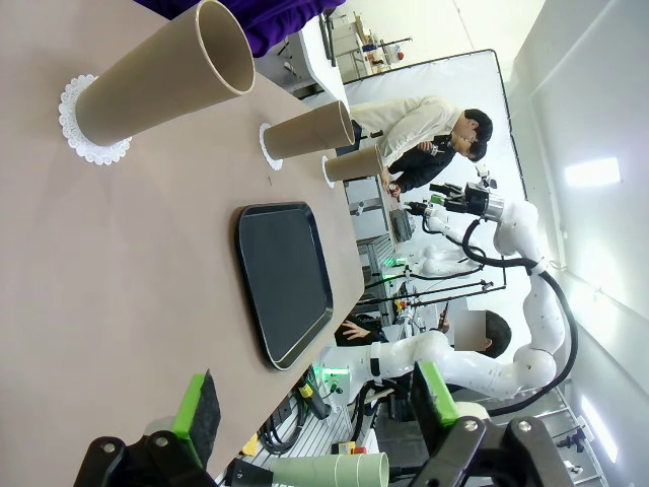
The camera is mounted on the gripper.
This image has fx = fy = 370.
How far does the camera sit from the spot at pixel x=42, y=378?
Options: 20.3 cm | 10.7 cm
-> 20.3 cm
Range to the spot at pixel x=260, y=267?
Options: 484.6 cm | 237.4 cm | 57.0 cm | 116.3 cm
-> 57.0 cm
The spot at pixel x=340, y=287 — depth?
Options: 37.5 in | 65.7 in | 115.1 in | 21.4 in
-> 37.5 in
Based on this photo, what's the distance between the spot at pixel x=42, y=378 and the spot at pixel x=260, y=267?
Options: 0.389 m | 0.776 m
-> 0.389 m
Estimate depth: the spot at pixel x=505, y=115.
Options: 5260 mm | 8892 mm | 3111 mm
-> 3111 mm
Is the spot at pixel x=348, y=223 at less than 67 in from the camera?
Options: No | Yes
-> Yes
